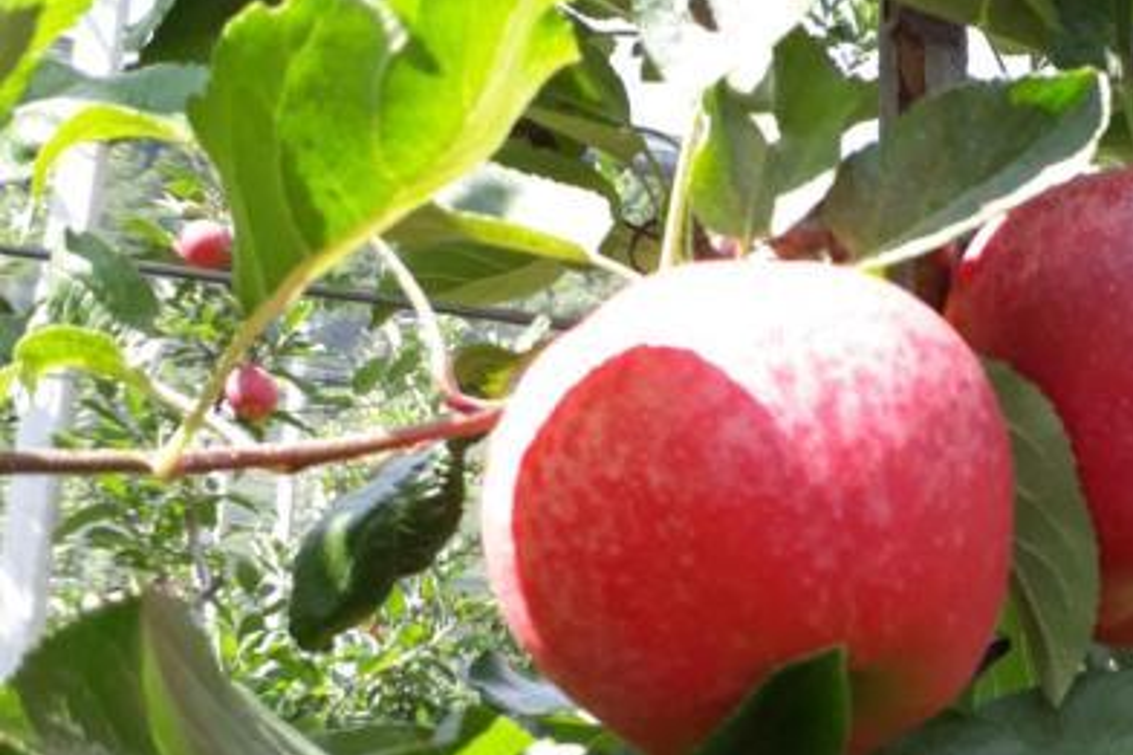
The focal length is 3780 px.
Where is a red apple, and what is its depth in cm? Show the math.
Location: (752, 498)
Edge pixels: (487, 527), (1007, 475)
Size in the image = sqrt((1007 - 487)^2 + (527 - 475)^2) = 523 px
Real size: about 7.4 cm
Depth = focal length * real size / size in the image = 3780 * 7.4 / 523 = 53.5 cm
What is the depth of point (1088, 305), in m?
0.61
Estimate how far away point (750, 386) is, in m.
0.53
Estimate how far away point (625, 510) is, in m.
0.53
